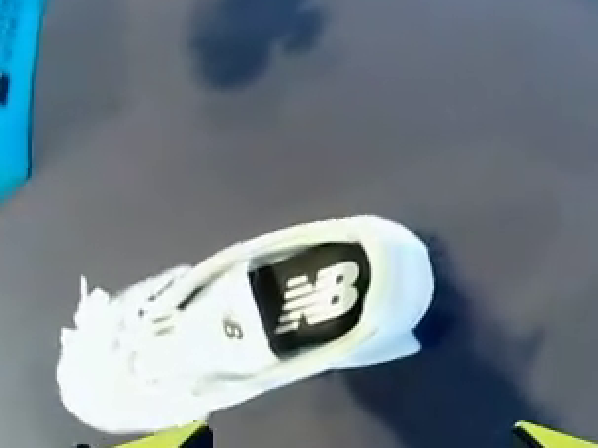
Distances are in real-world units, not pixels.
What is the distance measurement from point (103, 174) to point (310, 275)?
238 millimetres

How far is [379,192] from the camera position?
0.966ft

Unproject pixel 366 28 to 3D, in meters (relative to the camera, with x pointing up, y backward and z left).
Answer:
(0.171, -0.331, -0.052)

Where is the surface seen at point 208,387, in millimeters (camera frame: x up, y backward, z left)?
(-84, -205, 50)

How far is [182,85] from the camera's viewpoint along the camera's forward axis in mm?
364

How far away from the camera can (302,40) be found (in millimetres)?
343

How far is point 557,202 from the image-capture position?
260 millimetres

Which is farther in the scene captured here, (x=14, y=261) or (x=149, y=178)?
(x=14, y=261)

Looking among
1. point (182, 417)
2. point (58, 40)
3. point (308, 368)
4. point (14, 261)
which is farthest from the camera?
point (58, 40)

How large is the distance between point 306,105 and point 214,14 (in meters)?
0.159

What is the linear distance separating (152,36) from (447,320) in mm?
392

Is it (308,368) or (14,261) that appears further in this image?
(14,261)

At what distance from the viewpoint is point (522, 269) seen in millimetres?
257

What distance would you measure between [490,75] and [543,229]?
131 mm

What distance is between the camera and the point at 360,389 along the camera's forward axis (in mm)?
267

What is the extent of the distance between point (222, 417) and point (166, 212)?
0.553ft

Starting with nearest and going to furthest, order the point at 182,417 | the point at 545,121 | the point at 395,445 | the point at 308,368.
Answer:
the point at 308,368 < the point at 182,417 < the point at 395,445 < the point at 545,121

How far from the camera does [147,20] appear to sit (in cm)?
40.4

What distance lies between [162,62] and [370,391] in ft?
1.152

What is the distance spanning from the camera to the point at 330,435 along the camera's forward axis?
0.264 metres

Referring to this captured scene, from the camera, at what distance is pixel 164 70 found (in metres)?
0.376

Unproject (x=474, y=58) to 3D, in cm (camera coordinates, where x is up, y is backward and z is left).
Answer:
(14.0, -30.1, -13.7)

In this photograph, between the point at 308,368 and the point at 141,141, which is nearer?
the point at 308,368
